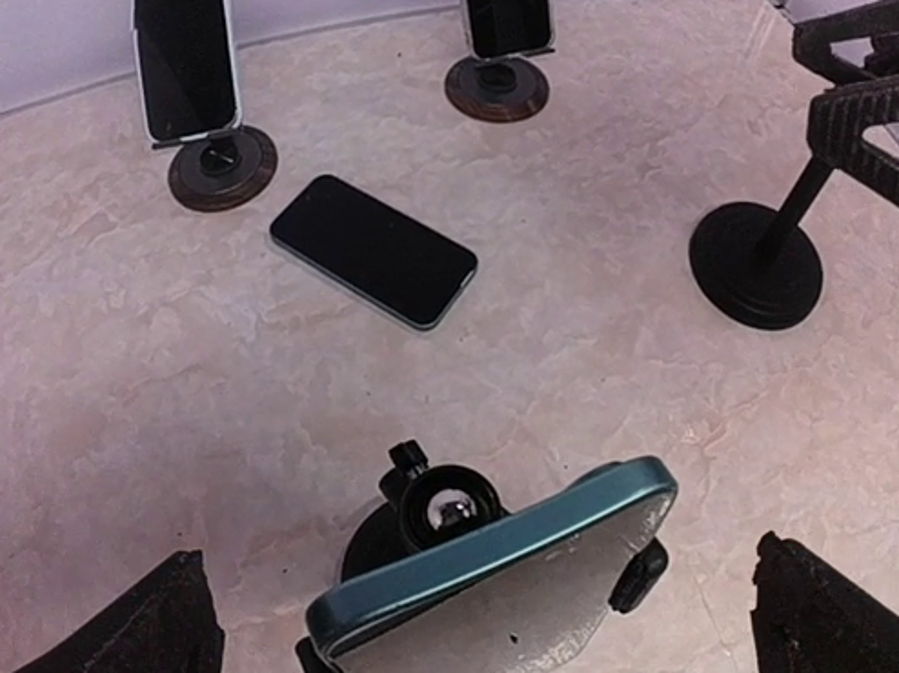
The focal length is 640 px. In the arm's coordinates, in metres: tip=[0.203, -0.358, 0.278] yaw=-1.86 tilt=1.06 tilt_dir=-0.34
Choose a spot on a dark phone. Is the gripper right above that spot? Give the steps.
Dark phone: pixel (186, 66)
Spot straight below the gripper: (484, 590)
Offset right in the image ≈ -0.189 m
Offset up in the image ≈ 0.345 m
Image right, in the arm's axes = (cos(yaw), sin(yaw)) = (cos(-1.86), sin(-1.86)) = (-0.285, -0.958)
Image up, in the arm's axes = (-sin(yaw), cos(yaw)) = (0.958, -0.285)
Move = offset right × image right + offset up × image up = -0.189 × (-0.285, -0.958) + 0.345 × (0.958, -0.285) = (0.384, 0.083) m
Target = tip + move = (0.203, -0.358) + (0.384, 0.083) = (0.587, -0.275) m
Distance to move = √(0.384² + 0.083²) = 0.393 m
Lined up (within 0.02 m)? 0.393 ≥ 0.02, so no
